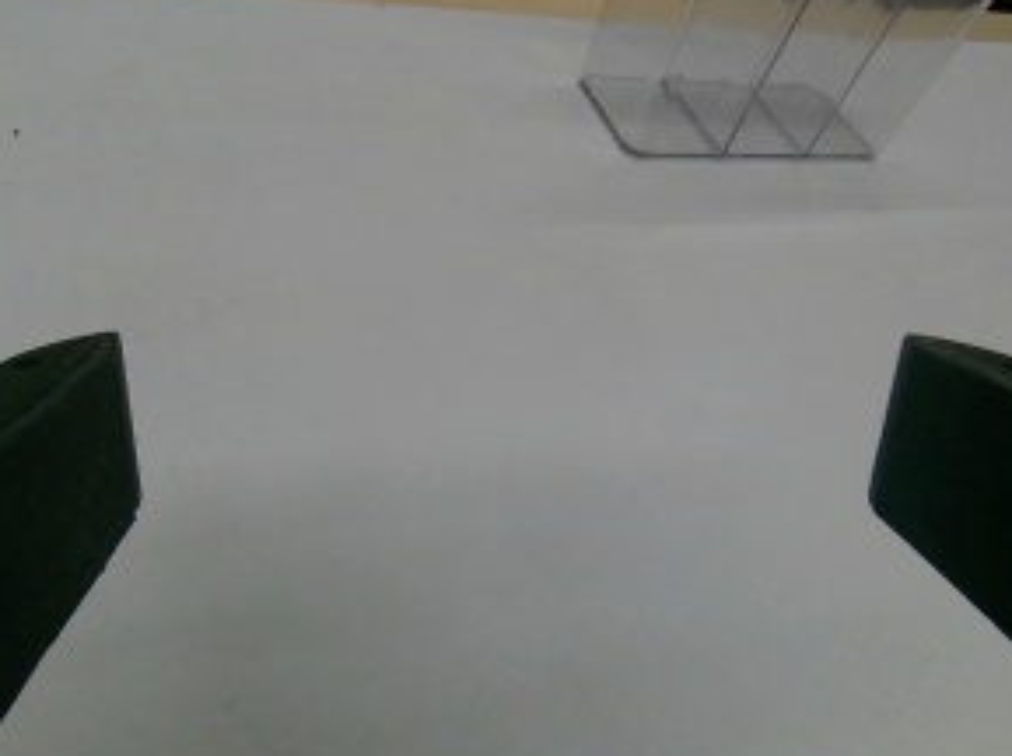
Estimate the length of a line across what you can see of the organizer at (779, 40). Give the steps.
Physical span ≈ 14.4 cm
Edges: (590, 45), (954, 45)
Apparent span = 954 - 590 = 364 px
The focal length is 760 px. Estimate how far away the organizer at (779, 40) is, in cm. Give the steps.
Depth = focal length × physical span / apparent span = 760 × 14.4 / 364 = 30.1 cm
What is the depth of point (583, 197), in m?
0.272
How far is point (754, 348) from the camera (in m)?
0.238
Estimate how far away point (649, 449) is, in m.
0.205
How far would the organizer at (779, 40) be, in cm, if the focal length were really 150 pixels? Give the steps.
Depth = focal length × physical span / apparent span = 150 × 14.4 / 364 = 5.9 cm
